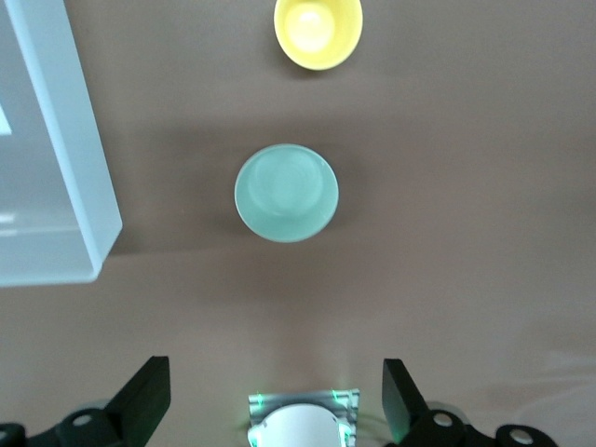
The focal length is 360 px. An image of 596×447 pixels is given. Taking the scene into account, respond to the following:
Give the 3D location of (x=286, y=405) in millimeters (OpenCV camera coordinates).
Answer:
(-27, 334, 674)

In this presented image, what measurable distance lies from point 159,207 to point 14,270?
173 millimetres

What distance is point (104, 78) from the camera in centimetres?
39.5

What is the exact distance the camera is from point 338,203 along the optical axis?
0.489m

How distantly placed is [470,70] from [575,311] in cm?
47.5

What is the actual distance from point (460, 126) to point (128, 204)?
0.435m

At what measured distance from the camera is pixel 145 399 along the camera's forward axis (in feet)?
0.415

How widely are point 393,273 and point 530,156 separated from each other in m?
0.244

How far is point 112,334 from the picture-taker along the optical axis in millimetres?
562

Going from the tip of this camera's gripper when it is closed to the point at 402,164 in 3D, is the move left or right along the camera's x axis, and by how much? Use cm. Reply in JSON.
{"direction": "right", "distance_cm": 14.3}

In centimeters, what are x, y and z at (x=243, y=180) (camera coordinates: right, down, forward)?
(-7.2, -5.9, 45.2)

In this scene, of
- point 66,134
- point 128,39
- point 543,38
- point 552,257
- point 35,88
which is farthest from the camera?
point 552,257

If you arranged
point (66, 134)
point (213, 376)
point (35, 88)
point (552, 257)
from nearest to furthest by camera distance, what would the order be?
point (35, 88)
point (66, 134)
point (552, 257)
point (213, 376)

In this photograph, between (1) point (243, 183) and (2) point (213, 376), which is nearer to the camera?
(1) point (243, 183)

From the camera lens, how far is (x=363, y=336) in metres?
0.606

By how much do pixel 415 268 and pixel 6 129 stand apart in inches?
21.98

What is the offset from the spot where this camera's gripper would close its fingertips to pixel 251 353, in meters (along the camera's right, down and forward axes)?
(-0.072, 0.149, 0.440)

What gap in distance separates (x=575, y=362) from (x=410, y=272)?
1.391ft

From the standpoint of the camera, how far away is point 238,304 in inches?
21.80

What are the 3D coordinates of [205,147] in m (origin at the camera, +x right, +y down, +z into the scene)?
(-0.116, -0.097, 0.439)

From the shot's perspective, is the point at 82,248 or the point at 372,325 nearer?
the point at 82,248

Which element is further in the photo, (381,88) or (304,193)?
(304,193)

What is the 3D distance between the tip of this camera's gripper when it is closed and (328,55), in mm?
323

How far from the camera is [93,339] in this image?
0.564 meters

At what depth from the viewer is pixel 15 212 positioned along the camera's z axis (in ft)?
1.507

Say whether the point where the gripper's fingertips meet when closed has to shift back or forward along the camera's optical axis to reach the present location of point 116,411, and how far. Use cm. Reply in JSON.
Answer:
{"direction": "back", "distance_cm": 5.1}

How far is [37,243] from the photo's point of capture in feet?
1.509
